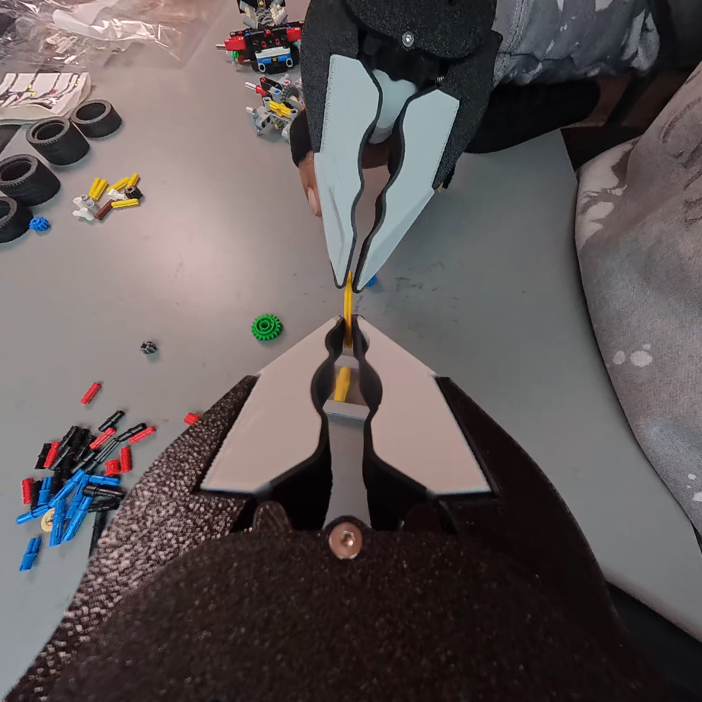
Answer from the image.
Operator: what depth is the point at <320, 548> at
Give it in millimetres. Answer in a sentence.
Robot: The point at <320, 548> lies at roughly 51 mm from the camera.
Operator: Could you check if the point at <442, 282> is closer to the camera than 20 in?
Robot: Yes.
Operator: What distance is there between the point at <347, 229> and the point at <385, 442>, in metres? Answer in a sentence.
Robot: Between the point at <347, 229> and the point at <385, 442>, the distance is 0.113 m.
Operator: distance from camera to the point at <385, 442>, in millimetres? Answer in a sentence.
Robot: The point at <385, 442> has a depth from the camera of 74 mm.
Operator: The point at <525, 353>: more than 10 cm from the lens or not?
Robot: Yes.
